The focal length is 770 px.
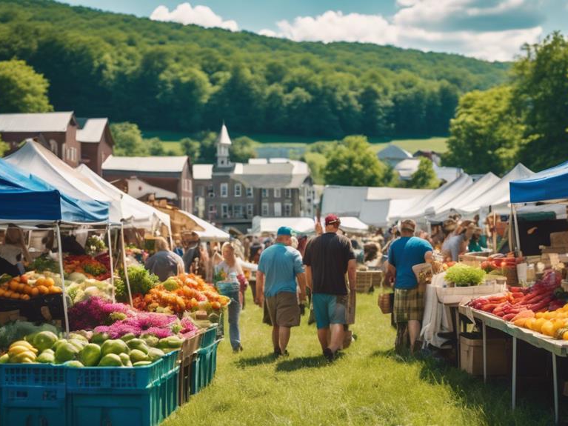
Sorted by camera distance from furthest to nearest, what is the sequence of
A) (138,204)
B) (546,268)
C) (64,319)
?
(138,204) → (546,268) → (64,319)

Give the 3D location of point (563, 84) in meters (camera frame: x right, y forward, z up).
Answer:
(18.37, 49.69, 8.43)

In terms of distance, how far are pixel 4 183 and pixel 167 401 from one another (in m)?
2.61

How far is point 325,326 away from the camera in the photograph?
10.6m

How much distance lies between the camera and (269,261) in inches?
421

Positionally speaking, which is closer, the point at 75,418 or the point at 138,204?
the point at 75,418

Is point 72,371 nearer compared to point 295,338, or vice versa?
point 72,371

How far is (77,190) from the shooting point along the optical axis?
35.9ft

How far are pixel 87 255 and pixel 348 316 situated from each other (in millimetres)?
5598

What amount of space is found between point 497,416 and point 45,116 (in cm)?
7841

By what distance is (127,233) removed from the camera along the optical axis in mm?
24165

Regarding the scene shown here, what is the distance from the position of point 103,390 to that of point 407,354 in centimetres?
508

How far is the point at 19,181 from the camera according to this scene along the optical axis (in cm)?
774

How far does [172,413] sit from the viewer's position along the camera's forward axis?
7506 mm

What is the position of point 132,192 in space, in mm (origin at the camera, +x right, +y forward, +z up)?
(-15380, 78960, 2039)

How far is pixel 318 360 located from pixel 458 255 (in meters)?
5.33

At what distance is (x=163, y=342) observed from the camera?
24.7 ft

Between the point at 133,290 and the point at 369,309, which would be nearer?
the point at 133,290

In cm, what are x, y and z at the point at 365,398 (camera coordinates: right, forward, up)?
(84, 787, -191)

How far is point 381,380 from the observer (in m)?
8.62

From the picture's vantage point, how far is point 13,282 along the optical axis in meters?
8.48

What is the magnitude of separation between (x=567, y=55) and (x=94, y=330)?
1953 inches

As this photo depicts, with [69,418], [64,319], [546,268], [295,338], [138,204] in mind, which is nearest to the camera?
[69,418]
